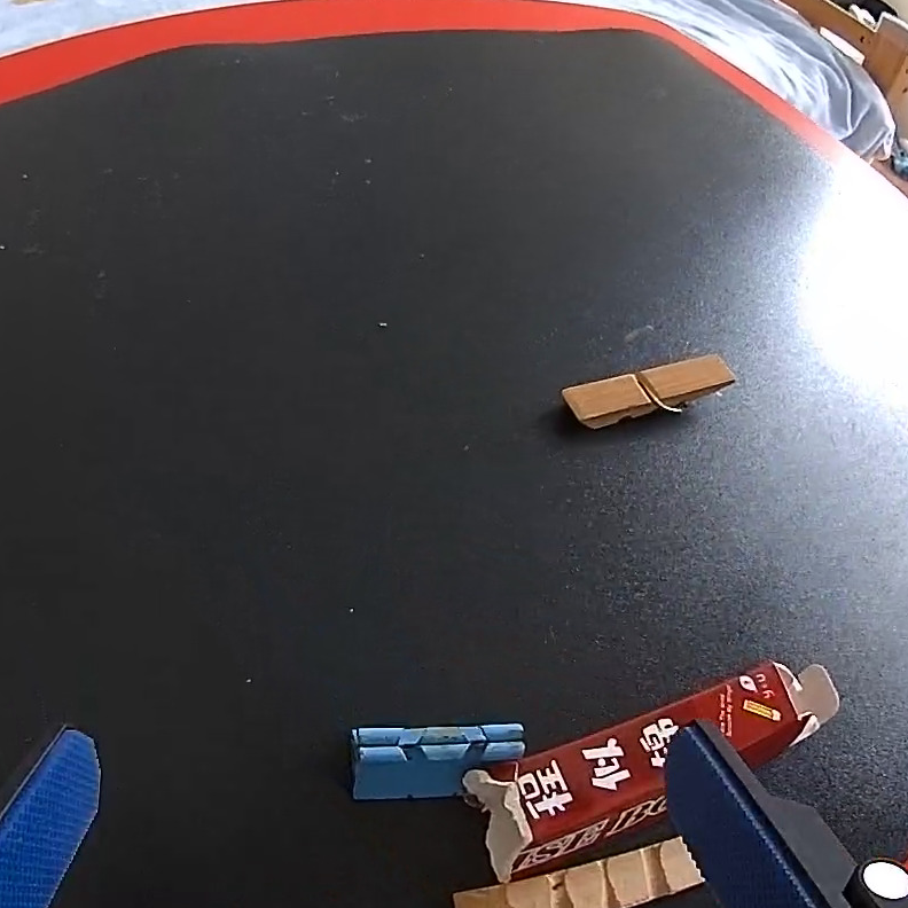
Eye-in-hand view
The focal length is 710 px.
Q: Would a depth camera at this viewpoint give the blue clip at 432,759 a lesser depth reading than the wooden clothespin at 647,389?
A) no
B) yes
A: B
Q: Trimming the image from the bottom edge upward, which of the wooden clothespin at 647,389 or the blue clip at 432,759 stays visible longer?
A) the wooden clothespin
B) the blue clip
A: A
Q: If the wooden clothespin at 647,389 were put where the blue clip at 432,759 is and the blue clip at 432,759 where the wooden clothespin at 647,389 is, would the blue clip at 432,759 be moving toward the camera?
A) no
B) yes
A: A
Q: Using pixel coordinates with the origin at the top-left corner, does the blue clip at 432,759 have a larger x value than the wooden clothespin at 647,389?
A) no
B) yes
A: A
